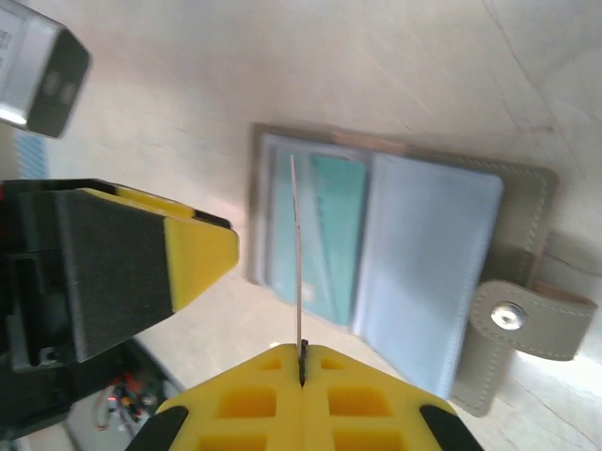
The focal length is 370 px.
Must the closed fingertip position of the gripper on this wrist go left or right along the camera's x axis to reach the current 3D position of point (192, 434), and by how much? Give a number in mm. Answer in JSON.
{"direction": "left", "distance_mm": 17}

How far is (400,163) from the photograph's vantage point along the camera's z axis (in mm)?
157

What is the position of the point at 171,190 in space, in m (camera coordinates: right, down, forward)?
(-0.106, -0.031, 0.314)

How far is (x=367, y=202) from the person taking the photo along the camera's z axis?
0.566 feet

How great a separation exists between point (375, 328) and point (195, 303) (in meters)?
0.192

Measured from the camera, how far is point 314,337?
0.228m

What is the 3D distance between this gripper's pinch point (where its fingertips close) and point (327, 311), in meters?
0.110

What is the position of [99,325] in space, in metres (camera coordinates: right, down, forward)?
(-0.068, 0.034, 0.126)

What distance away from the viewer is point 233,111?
0.242m

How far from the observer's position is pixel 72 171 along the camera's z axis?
1.569 ft

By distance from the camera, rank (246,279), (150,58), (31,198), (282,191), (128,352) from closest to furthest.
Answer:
(31,198) < (282,191) < (246,279) < (150,58) < (128,352)

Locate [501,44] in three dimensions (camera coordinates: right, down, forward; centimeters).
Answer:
(7.5, -6.7, 13.4)

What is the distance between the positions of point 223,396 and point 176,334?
315 millimetres

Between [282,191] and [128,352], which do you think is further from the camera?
[128,352]

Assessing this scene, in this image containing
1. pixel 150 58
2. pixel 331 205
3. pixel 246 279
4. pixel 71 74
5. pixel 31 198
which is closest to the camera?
pixel 31 198

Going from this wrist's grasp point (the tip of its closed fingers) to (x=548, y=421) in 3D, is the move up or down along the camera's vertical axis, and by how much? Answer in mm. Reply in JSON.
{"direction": "down", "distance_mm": 43}

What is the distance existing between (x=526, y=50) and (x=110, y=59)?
0.353 m

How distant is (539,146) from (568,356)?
73 millimetres

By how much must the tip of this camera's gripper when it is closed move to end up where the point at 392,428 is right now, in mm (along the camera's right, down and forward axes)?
(13, -4, -36)

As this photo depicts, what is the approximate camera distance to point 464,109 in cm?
14.7

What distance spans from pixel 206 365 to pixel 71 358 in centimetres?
21.3

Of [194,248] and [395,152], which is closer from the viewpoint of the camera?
[194,248]

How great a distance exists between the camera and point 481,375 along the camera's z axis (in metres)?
0.155

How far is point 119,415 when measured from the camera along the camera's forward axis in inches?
19.09

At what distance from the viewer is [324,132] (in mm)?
196

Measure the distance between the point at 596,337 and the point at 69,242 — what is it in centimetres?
18.5

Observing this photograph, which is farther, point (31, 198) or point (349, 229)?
point (349, 229)
